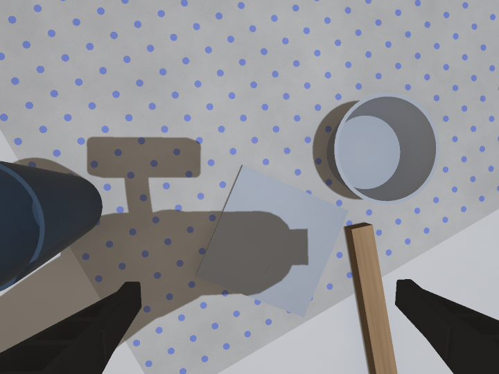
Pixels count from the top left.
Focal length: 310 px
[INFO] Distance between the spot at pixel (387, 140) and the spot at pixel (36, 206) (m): 0.24
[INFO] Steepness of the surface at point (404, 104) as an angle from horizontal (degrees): 78
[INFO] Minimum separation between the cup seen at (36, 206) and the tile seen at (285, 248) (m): 0.08
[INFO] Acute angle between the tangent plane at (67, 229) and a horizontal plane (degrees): 85
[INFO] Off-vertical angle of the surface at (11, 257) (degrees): 5
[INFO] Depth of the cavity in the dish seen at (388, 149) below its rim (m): 0.03
